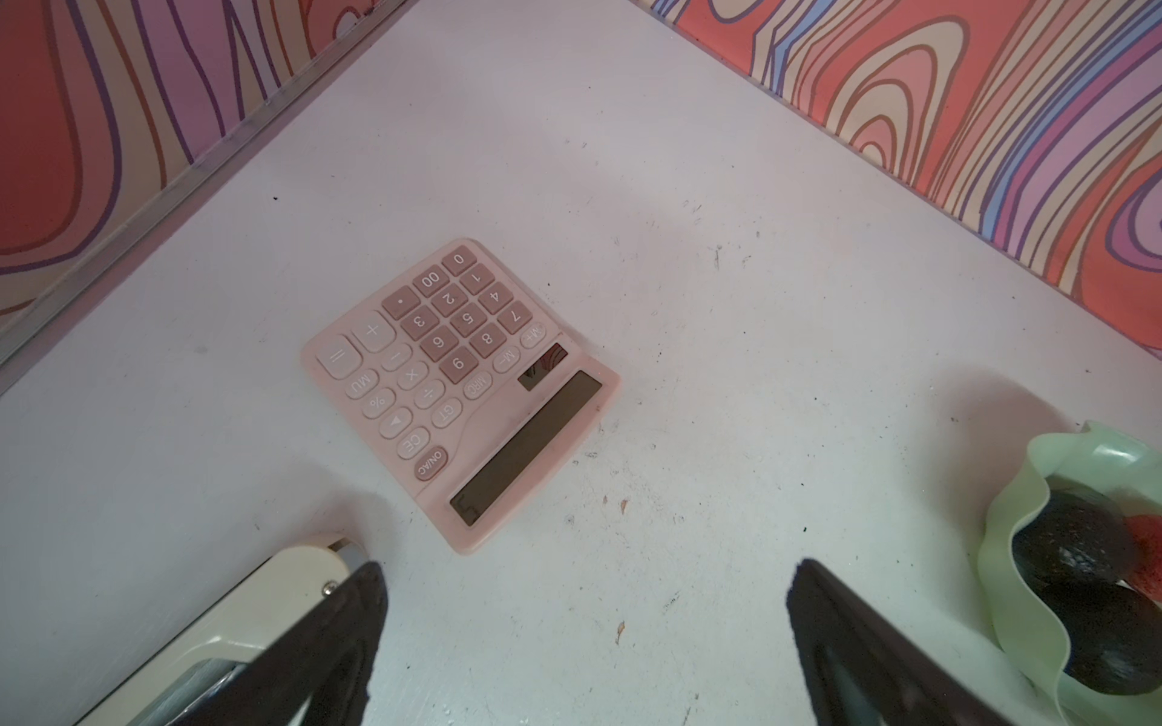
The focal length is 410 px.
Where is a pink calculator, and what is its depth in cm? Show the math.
Location: (469, 391)
Opposite edges: (387, 284), (549, 478)
Span in the image = sqrt((549 - 387)^2 + (478 - 284)^2) = 253 px
True span: about 14.5 cm
Distance from the camera = focal length * true span / span in the image = 410 * 14.5 / 253 = 23.5 cm
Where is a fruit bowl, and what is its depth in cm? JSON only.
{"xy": [1035, 631], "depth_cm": 24.2}
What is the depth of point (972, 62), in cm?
37.0
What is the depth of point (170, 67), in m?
0.254
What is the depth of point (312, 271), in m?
0.247
